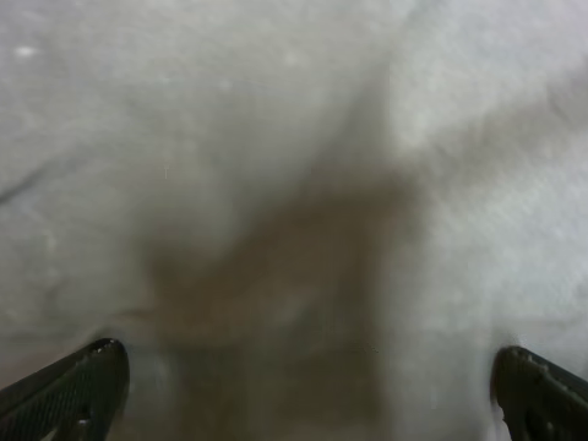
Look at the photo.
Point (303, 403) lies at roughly 10.2 centimetres from the camera.
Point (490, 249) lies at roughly 10.0 centimetres from the camera.
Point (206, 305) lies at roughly 9.9 centimetres from the camera.
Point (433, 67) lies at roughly 9.5 centimetres from the camera.
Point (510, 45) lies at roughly 9.5 centimetres from the camera.
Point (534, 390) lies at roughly 7.8 centimetres from the camera.
